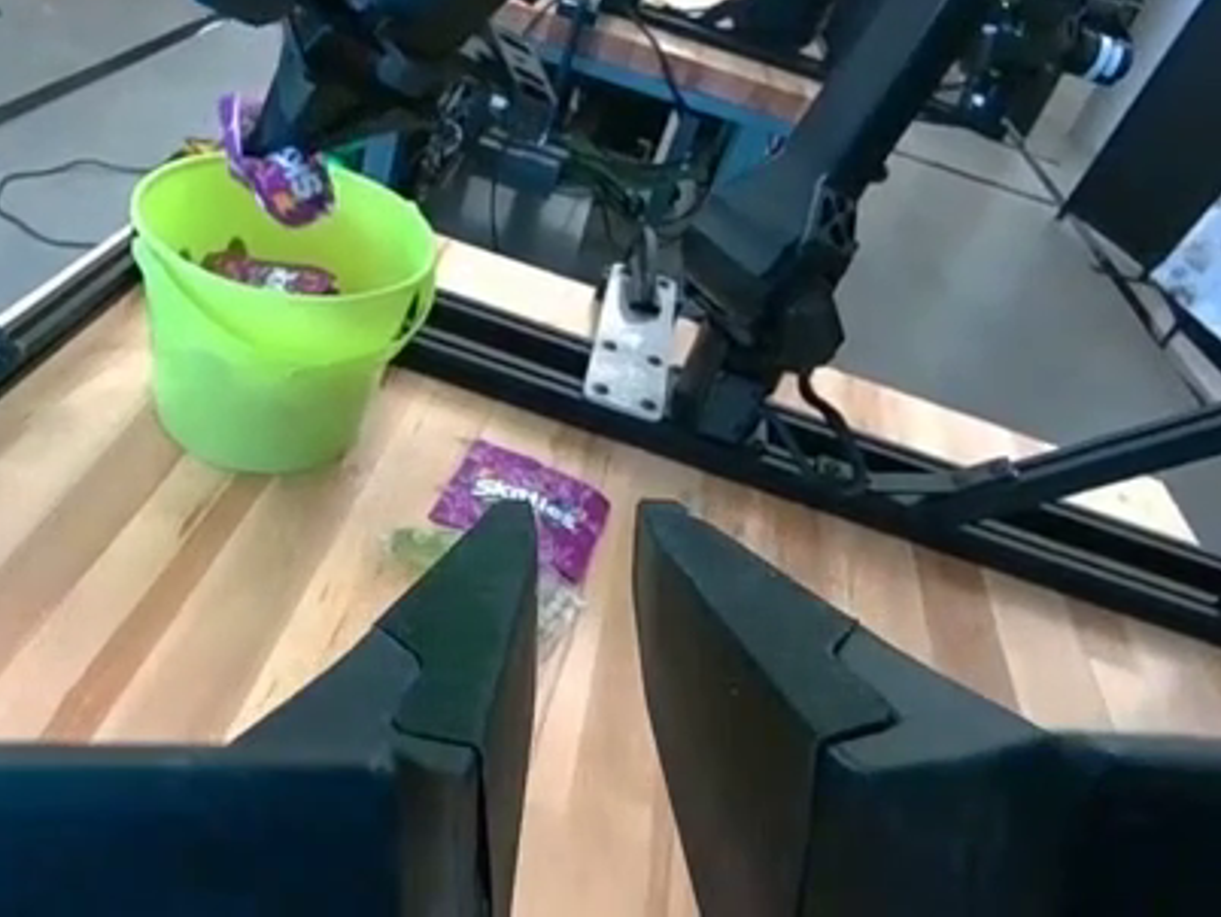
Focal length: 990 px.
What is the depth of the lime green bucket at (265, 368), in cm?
45.3
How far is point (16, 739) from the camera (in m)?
0.369
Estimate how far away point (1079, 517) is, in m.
0.622
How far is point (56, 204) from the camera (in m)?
2.400
